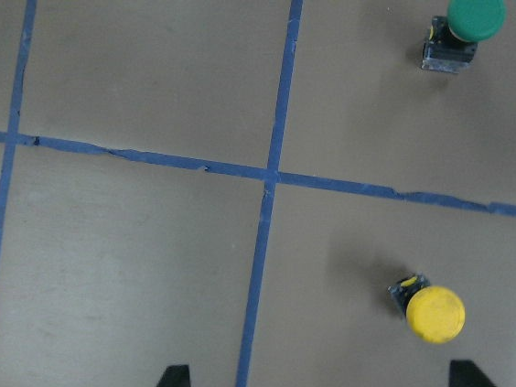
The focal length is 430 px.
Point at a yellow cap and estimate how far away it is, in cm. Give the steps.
Location: (435, 313)
Opposite edges: (415, 294), (457, 335)
Span in pixels = sqrt((457 - 415)**2 + (335 - 294)**2) = 59 px
True span ~ 3.9 cm
Distance = focal length * true span / span in pixels = 430 * 3.9 / 59 = 28.4 cm
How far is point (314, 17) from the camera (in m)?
0.367
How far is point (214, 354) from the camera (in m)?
0.374
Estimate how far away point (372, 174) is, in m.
0.365
